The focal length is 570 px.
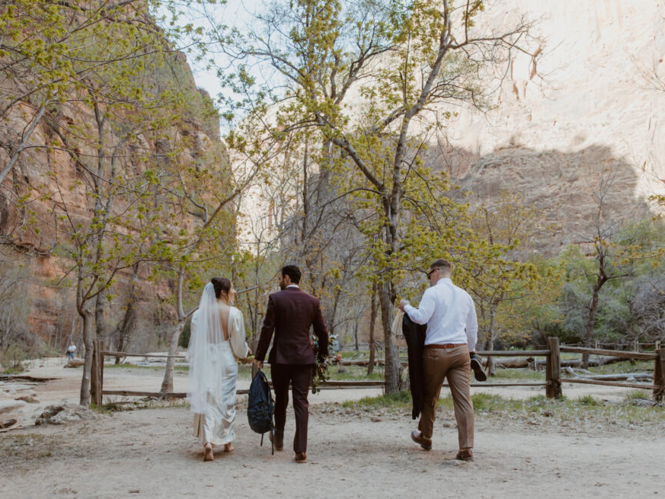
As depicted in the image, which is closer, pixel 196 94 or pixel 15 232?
pixel 15 232

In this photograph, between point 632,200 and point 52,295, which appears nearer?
point 52,295

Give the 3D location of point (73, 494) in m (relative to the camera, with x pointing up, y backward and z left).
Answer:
(-1.82, -4.27, 1.93)

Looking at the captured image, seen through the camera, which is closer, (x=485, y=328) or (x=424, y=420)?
(x=424, y=420)

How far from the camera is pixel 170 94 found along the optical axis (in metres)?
9.07

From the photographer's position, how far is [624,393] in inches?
573

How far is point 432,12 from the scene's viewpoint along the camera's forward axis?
1015 cm

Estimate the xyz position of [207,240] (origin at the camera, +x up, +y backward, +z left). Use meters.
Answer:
(0.16, -10.15, 2.21)

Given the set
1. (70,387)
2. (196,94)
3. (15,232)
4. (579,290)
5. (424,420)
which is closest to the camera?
(424,420)

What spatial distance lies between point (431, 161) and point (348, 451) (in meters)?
10.2

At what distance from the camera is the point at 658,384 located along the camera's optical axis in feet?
34.8

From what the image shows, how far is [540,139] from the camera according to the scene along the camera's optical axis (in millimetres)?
76478

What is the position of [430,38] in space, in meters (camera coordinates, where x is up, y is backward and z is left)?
(3.91, -10.61, -1.81)

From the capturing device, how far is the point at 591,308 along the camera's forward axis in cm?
2656

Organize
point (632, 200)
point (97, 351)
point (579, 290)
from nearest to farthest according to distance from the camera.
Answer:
point (97, 351)
point (579, 290)
point (632, 200)

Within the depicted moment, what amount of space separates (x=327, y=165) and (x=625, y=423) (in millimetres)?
6657

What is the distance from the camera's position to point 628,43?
7676 centimetres

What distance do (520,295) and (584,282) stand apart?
18.9m

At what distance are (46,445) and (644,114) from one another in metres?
77.0

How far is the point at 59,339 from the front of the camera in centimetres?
3925

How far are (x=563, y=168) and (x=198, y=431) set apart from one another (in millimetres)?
73535

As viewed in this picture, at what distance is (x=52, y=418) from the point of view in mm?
8489

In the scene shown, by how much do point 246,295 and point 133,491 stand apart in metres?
16.6
